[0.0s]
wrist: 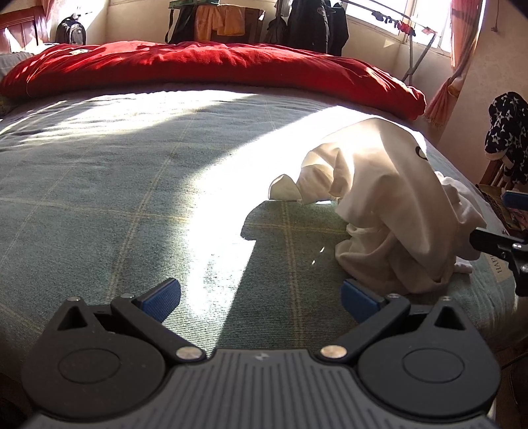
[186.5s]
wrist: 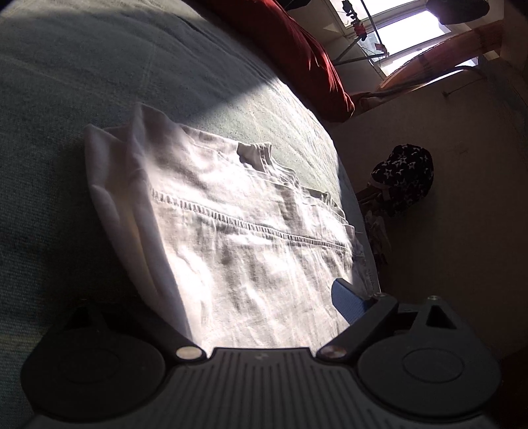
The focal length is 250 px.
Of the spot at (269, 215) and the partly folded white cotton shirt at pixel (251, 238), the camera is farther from the spot at (269, 215).
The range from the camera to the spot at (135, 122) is 12.4 centimetres.
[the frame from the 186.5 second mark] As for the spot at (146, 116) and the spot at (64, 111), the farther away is the spot at (146, 116).
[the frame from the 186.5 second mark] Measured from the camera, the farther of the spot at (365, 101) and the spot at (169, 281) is the spot at (365, 101).
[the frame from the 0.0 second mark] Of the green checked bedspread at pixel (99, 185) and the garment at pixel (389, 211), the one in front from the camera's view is the garment.
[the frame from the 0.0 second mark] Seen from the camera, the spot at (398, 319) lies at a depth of 7.4 centimetres.
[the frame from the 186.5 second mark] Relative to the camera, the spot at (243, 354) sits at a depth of 6.1 centimetres.
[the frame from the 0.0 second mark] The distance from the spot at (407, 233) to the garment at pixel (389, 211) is 2.4 centimetres.
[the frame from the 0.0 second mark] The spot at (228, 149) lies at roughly 35.2 centimetres from the camera.
